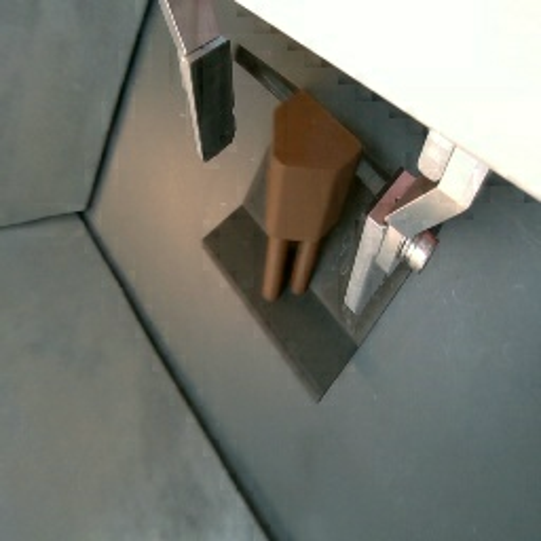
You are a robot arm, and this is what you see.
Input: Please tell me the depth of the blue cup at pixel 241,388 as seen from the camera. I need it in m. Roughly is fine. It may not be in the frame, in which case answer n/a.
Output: n/a
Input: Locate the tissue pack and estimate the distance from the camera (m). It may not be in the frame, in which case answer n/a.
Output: n/a
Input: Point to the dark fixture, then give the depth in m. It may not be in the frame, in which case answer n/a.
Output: 296,339, 0.22 metres
